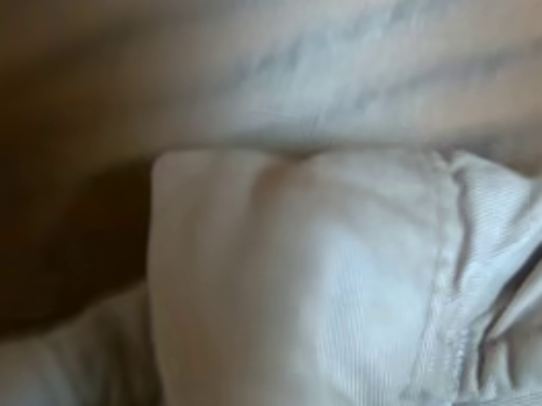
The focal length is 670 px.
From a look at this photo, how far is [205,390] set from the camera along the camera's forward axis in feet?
0.288

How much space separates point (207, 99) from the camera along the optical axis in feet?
0.361

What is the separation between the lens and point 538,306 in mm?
110

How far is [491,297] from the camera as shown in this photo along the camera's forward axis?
110 millimetres

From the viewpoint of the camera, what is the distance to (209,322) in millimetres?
92

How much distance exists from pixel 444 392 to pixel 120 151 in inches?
2.55

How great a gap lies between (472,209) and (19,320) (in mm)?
74

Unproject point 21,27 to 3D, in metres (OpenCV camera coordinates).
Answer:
(-0.036, -0.026, 0.105)

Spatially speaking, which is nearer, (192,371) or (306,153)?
(192,371)

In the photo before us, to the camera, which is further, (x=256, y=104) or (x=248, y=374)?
(x=256, y=104)

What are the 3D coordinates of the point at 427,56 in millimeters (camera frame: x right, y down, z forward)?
(27, -25, 114)

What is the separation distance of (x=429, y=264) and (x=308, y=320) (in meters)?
0.025

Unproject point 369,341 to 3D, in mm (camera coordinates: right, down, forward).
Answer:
(14, 20, 96)

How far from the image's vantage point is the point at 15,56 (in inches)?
4.15

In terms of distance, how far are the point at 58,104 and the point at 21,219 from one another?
19 mm

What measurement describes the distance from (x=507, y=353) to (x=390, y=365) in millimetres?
25

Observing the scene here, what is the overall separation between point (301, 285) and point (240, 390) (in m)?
0.016

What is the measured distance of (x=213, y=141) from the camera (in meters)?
0.111

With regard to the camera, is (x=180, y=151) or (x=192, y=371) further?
(x=180, y=151)

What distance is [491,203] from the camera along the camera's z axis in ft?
0.356

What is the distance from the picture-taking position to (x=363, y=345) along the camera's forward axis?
0.311ft
